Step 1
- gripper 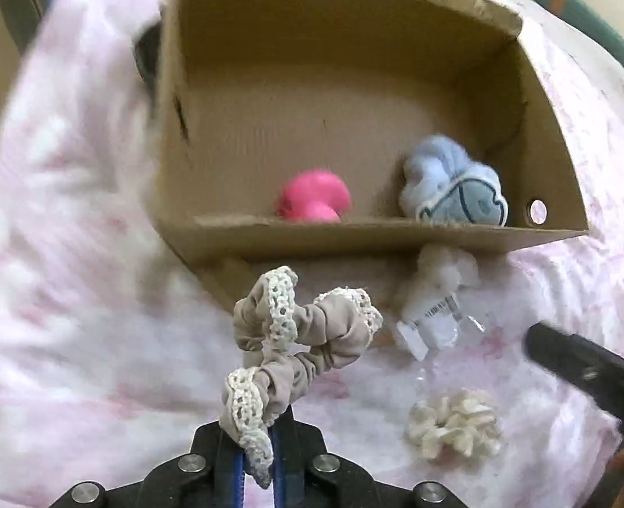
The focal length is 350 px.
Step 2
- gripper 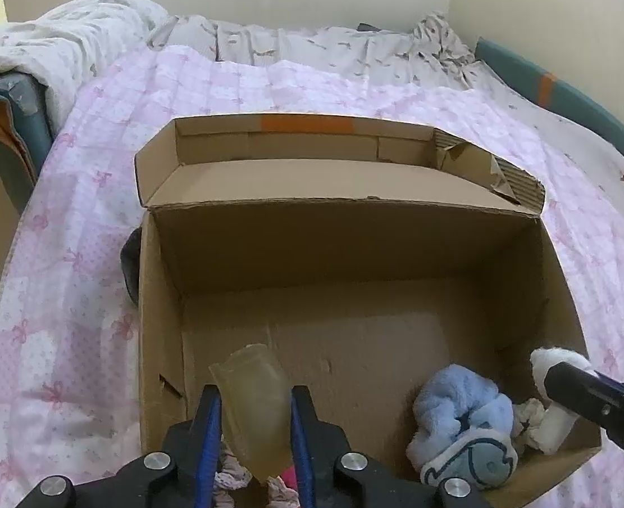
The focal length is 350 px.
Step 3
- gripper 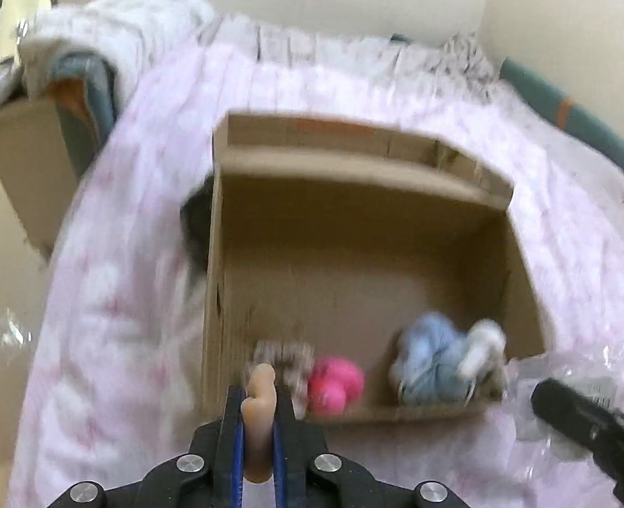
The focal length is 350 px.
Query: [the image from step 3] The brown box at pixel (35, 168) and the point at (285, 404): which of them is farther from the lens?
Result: the brown box at pixel (35, 168)
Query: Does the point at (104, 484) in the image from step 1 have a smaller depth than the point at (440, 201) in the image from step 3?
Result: yes
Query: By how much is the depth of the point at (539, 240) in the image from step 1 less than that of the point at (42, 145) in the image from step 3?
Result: 36.9 cm
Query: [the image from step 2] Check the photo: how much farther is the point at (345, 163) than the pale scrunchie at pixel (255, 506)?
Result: about 14.1 cm
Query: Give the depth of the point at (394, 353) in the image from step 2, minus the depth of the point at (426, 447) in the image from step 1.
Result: 6.8 cm
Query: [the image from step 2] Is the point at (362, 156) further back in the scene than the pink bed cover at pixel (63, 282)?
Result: yes
